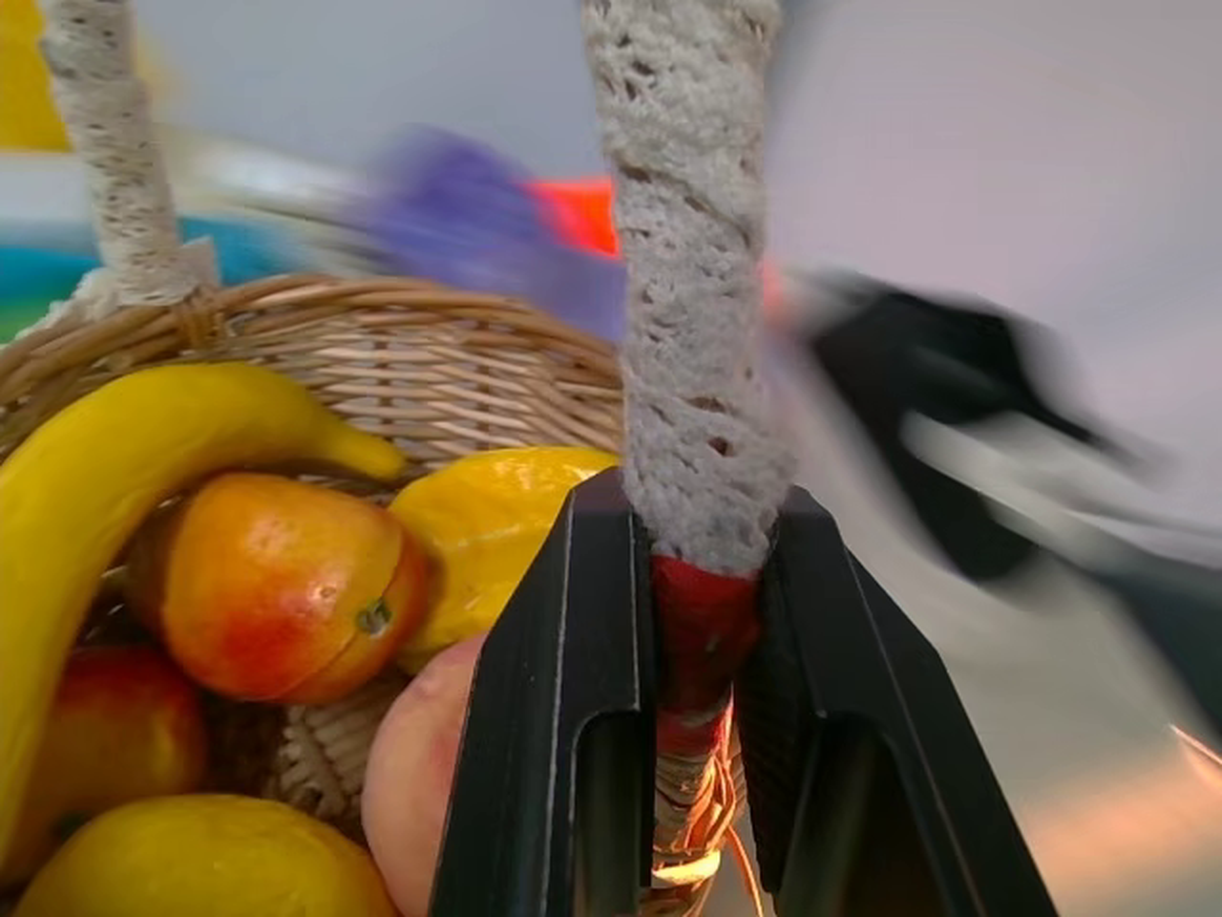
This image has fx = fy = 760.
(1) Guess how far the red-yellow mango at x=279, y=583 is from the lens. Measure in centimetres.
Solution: Roughly 18.0 centimetres.
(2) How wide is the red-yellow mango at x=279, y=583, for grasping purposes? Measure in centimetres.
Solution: Close to 6.4 centimetres.
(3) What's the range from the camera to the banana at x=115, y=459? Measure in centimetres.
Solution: Somewhere near 17.0 centimetres.
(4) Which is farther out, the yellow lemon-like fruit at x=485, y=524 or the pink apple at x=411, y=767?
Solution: The yellow lemon-like fruit, by depth.
